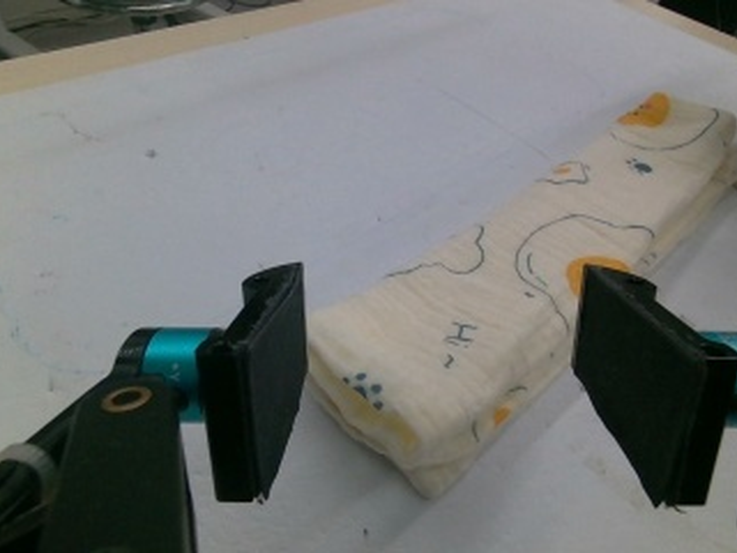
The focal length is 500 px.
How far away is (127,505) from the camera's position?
52 mm

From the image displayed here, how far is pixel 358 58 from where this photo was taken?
1.225 ft

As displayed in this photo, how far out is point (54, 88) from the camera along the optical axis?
30.4 cm

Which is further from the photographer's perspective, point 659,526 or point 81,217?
point 81,217

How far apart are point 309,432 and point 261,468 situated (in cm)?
10.5

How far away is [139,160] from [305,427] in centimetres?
17.5

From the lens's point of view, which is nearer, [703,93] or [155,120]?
[155,120]

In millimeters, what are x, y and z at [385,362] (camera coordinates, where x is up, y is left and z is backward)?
(-28, -6, -162)

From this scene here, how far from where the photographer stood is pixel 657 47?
0.470 metres

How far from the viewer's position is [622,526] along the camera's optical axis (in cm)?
16.6

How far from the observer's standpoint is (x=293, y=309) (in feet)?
0.306

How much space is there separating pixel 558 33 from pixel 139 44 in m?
0.359

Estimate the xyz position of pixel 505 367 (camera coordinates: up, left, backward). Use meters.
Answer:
(-0.031, -0.047, -0.170)

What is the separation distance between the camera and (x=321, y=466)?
171mm

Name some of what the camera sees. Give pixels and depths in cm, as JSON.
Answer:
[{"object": "cloth", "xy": [503, 321], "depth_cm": 18.4}]

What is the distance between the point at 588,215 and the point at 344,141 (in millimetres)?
146

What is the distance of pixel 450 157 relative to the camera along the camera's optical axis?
0.301 m

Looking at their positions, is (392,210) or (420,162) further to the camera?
(420,162)
